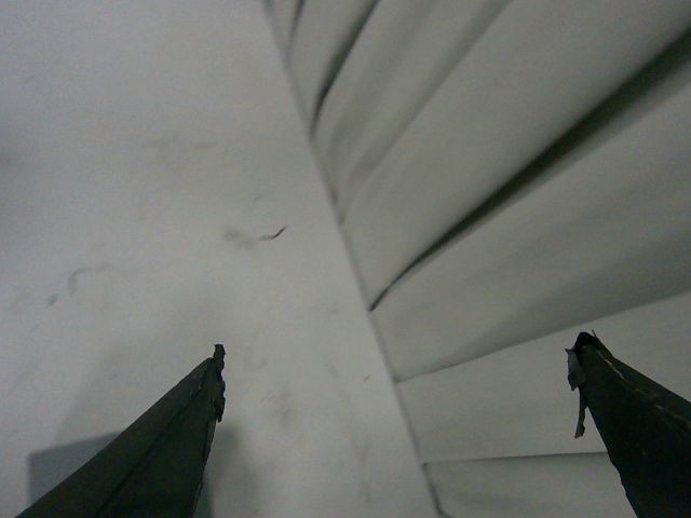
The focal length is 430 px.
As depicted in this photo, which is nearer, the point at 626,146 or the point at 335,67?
the point at 626,146

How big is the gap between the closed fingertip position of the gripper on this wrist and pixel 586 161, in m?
0.195

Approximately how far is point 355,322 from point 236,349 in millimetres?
108

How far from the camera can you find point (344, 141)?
413mm

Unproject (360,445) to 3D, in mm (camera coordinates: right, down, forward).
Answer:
(11, 149, 353)

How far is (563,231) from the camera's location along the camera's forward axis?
0.844ft

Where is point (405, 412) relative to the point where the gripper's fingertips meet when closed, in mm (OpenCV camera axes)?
(44, 108, 276)

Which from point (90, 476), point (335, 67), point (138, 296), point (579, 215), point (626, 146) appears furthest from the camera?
point (335, 67)

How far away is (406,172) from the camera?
14.29 inches

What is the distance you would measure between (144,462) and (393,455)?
0.327 meters

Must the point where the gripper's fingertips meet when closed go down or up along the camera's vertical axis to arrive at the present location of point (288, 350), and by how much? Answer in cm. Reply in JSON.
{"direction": "down", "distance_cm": 4.8}

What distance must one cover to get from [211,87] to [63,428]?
0.317 metres

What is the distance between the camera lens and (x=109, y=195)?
0.338m

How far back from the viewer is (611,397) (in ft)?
0.285

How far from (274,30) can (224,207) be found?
23.7cm

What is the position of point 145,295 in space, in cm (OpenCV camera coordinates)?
(-15.1, 2.3, 32.2)

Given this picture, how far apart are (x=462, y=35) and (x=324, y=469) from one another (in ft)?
1.079

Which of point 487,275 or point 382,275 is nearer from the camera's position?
point 487,275

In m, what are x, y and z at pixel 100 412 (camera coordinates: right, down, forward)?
(-0.164, 0.100, 0.285)

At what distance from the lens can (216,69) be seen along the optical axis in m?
0.428

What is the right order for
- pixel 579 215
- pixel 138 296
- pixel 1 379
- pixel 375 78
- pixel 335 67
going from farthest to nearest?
pixel 335 67 → pixel 375 78 → pixel 138 296 → pixel 1 379 → pixel 579 215

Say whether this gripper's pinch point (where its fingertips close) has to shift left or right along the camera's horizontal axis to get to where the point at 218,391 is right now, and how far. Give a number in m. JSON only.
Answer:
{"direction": "left", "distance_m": 0.038}

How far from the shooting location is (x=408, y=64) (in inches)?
12.70

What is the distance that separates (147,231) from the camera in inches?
13.40

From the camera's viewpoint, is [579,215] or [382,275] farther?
[382,275]

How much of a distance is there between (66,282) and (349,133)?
0.861 feet

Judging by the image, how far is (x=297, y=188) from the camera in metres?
0.413
